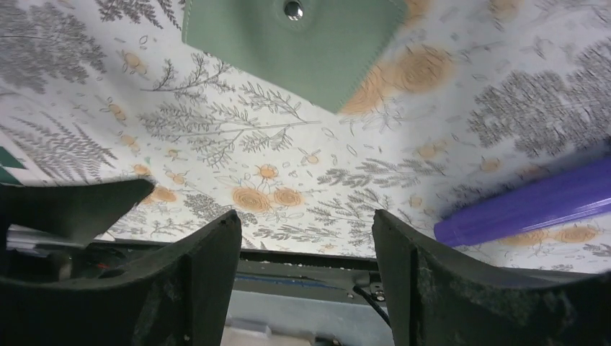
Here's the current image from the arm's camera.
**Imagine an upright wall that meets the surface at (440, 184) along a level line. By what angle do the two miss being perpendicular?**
Around 0 deg

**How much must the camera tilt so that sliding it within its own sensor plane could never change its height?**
Around 50 deg

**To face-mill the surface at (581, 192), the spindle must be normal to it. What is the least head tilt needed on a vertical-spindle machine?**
Around 46 deg

